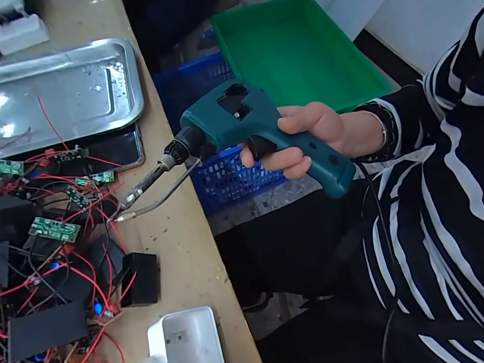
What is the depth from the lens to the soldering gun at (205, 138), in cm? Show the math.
Edges: (117, 206), (352, 181)
Actual size parallel to the image plane ≈ 23.8 cm
Apparent size = √((352 - 117)² + (206 - 181)²) = 236 px
Focal length ≈ 260 px
Depth = focal length × actual size / apparent size = 260 × 23.8 / 236 = 26.2 cm
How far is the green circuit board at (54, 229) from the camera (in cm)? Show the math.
Edges: (31, 224), (77, 234)
Actual size parallel to the image plane ≈ 4.4 cm
Apparent size = √((77 - 31)² + (234 - 224)²) = 47 px
Depth = focal length × actual size / apparent size = 260 × 4.4 / 47 = 24.3 cm
